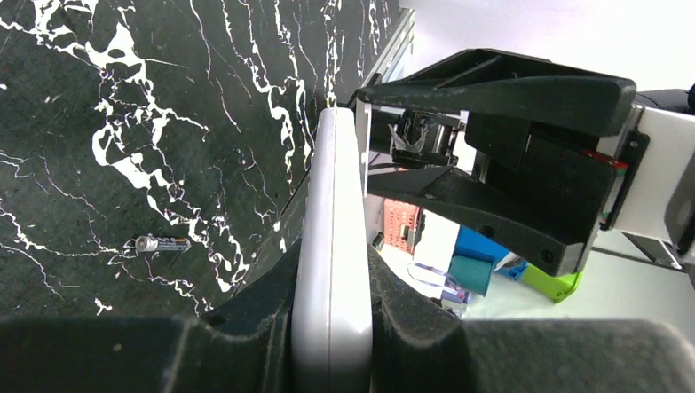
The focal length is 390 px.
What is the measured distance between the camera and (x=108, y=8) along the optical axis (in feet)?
0.613

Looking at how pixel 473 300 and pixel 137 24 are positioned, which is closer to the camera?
pixel 137 24

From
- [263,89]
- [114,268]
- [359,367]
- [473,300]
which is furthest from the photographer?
[473,300]

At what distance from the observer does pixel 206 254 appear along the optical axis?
1.029 feet

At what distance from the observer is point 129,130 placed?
216 millimetres

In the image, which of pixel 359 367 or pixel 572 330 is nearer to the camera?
pixel 572 330

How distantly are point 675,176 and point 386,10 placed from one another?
514 mm

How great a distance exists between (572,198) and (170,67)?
9.34 inches

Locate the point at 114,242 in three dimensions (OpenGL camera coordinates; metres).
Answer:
(-0.139, -0.028, -0.225)

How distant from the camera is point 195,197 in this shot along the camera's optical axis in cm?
28.4

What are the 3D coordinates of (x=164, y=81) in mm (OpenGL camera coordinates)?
(-111, 70, -231)

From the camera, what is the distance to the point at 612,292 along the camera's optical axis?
8.885 feet

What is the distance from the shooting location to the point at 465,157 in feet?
1.723

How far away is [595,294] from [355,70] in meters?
2.898

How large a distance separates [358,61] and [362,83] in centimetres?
4.4

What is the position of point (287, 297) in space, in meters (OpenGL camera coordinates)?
(-0.014, -0.023, -0.089)

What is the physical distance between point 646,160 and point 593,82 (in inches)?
1.76

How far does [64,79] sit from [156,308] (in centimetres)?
16.7

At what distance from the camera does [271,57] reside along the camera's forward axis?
0.331m

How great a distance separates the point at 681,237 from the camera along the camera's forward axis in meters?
0.154

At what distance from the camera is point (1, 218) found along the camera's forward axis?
165 millimetres

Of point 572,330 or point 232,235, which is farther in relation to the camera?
point 232,235

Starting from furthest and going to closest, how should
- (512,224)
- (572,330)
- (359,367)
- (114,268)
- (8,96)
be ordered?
(114,268) > (512,224) > (8,96) > (359,367) > (572,330)
